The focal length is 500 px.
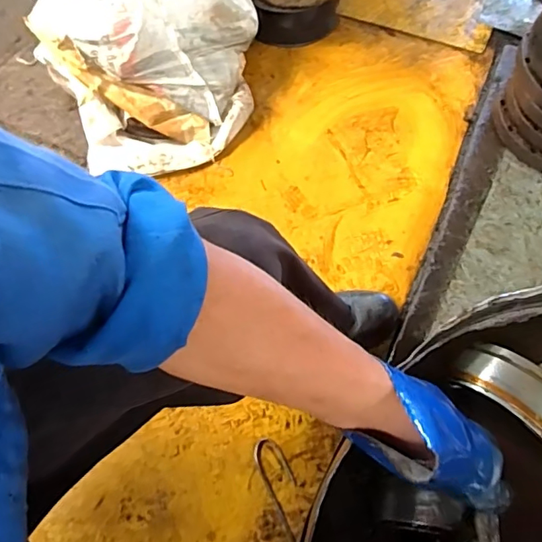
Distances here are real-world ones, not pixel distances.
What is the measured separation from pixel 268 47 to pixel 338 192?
457 mm

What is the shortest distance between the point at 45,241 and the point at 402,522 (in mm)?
368

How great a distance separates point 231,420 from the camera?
0.875 m

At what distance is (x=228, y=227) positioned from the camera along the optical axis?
0.414 m

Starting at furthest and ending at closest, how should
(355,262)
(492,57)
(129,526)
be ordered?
(492,57)
(355,262)
(129,526)

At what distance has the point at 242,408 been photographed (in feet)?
2.885

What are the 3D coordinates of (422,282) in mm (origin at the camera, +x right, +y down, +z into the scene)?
(282, 20, 921)

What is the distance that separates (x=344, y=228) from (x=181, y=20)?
21.23 inches

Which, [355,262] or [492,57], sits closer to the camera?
[355,262]

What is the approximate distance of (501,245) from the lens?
926 millimetres

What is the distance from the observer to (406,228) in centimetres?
99.2

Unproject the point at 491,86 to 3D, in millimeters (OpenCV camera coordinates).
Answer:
(498, -415, 1087)

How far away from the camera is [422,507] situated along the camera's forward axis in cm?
43.6

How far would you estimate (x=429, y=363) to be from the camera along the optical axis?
51.6 centimetres

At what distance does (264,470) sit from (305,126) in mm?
719

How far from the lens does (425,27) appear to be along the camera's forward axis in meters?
1.212

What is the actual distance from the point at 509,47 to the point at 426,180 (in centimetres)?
41.1

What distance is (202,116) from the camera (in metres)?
1.088

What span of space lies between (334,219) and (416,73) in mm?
445

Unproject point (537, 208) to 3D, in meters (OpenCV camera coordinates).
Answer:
(0.524, -0.123, 0.952)

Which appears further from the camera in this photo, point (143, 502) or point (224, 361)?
point (143, 502)

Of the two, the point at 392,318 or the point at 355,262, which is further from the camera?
the point at 355,262

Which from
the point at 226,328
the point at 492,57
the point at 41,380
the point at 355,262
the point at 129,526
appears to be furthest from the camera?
the point at 492,57
